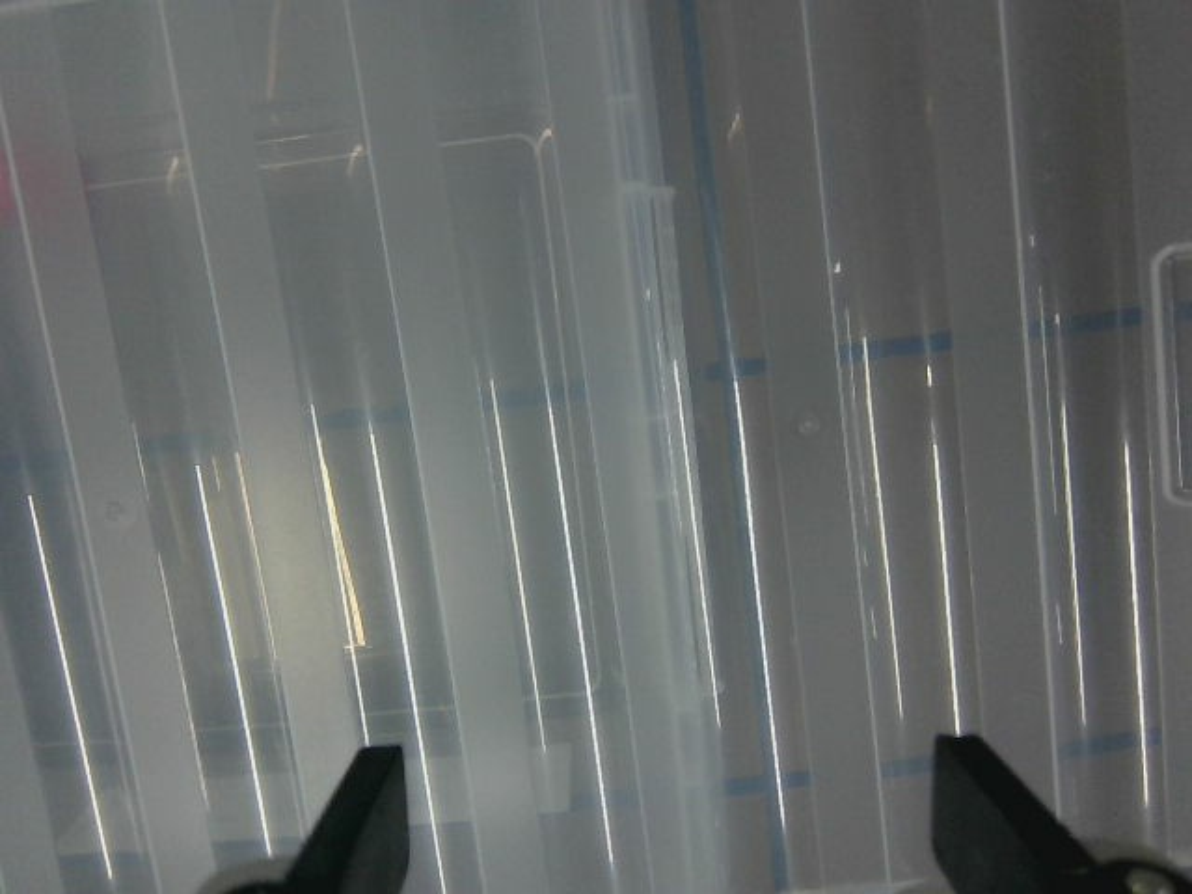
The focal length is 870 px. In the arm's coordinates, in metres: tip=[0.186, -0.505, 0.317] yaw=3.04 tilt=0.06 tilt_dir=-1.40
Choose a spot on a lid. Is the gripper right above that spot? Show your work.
Lid: pixel (561, 468)
Going straight down, the gripper lands at: (633, 518)
Gap right in the image ≈ -0.034 m
Gap up in the image ≈ 0.034 m
Image right, in the arm's axes = (cos(yaw), sin(yaw)) = (cos(3.04), sin(3.04)) = (-0.995, 0.101)
Image up, in the arm's axes = (-sin(yaw), cos(yaw)) = (-0.101, -0.995)
Move = gap right × image right + gap up × image up = -0.034 × (-0.995, 0.101) + 0.034 × (-0.101, -0.995) = (0.030, -0.037) m
Goal = tip + move = (0.186, -0.505) + (0.030, -0.037) = (0.216, -0.542) m
Length of the move = √(0.030² + (-0.037)²) = 0.048 m
Lined up (within 0.02 m)? 0.048 ≥ 0.02, so no
